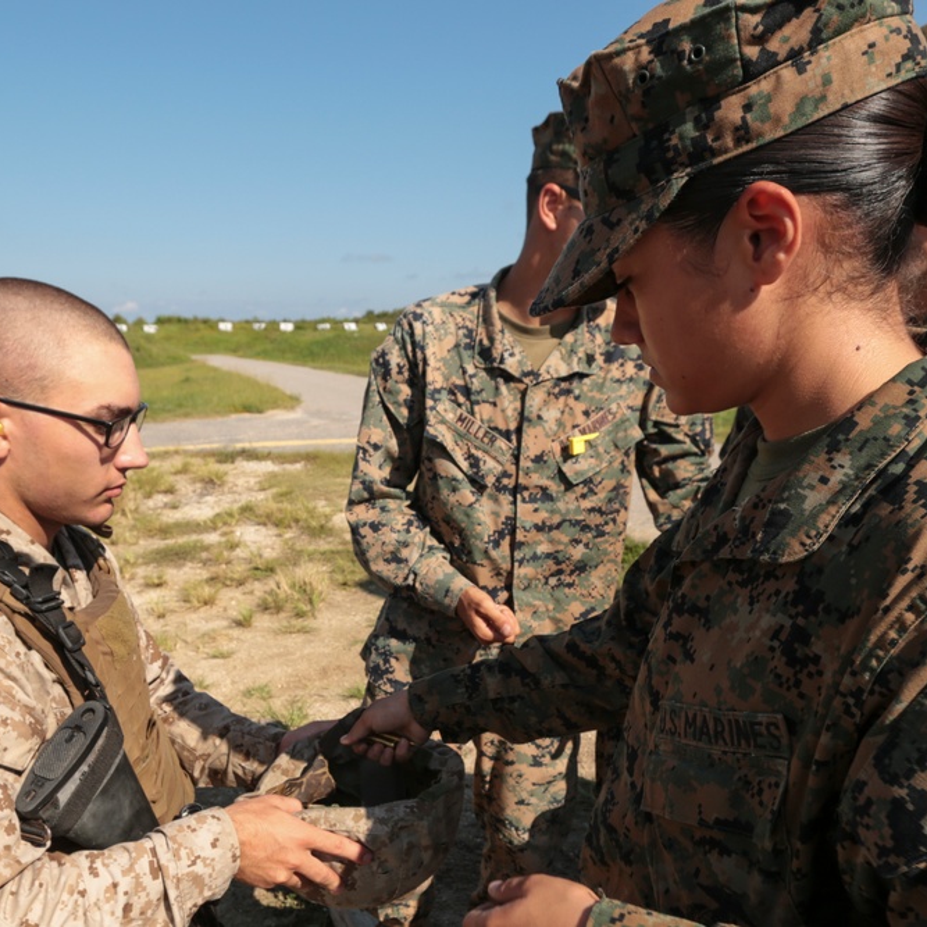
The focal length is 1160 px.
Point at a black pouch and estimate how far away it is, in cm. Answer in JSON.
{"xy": [84, 787], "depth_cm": 107.1}
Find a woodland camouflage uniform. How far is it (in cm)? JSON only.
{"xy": [505, 509], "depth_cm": 166.5}
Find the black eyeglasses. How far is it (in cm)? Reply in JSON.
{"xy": [104, 427], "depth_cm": 119.6}
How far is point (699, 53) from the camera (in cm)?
87.9
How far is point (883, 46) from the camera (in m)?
0.859
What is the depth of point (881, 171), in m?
0.860
